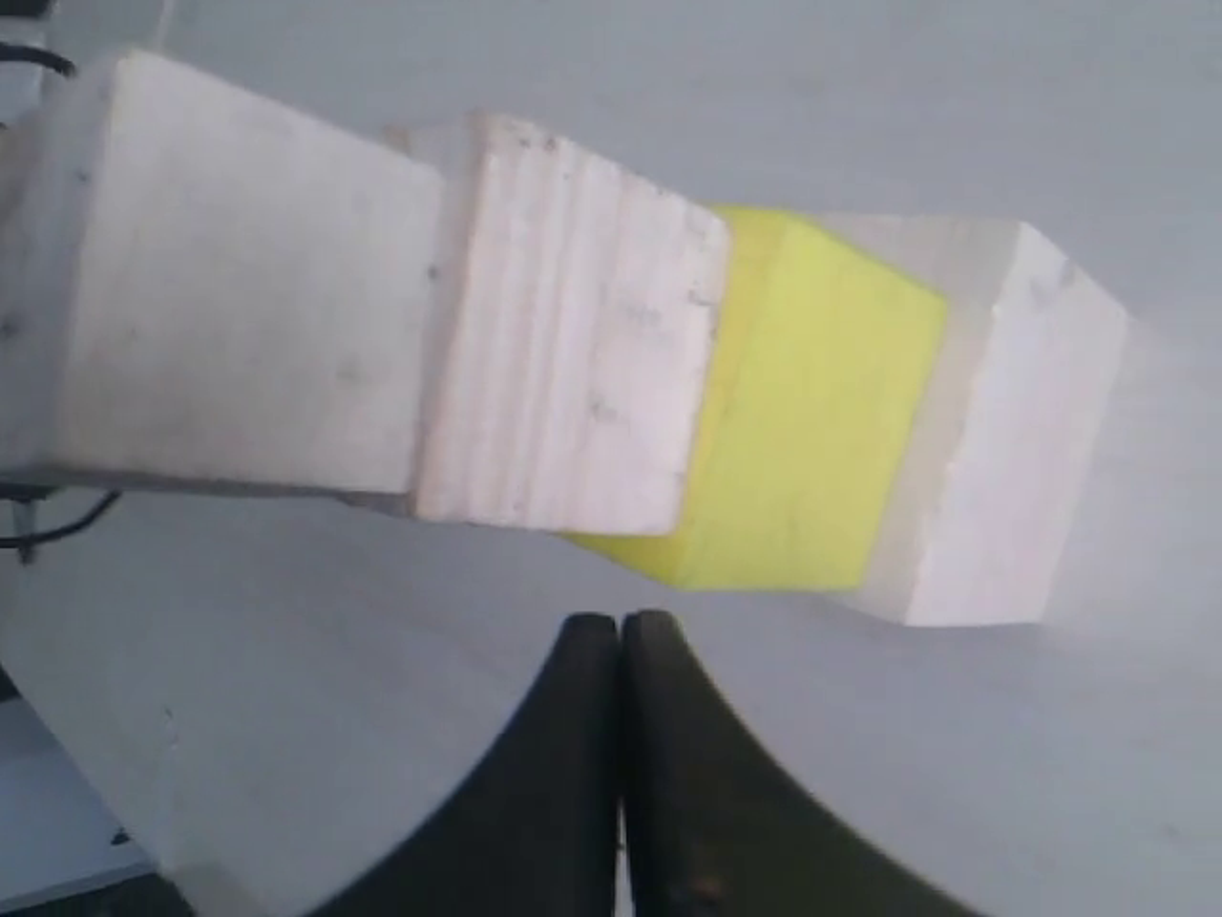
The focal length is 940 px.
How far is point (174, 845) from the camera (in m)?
0.511
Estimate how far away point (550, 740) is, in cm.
8.4
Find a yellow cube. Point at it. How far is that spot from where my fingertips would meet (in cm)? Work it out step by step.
Where the fingertips would meet: at (620, 685), depth ≈ 12.0 cm
Yellow cube: at (829, 335), depth ≈ 15.7 cm
Ahead = object depth - fingertip depth = 15.7 - 12.0 = 3.7 cm
Right of the fingertips ≈ 3.5 cm
Down from the fingertips ≈ -4.8 cm
Total distance = √(ahead² + right² + down²) = √(3.7² + 3.5² + (-4.8)²) = 7.0 cm
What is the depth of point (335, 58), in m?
0.514
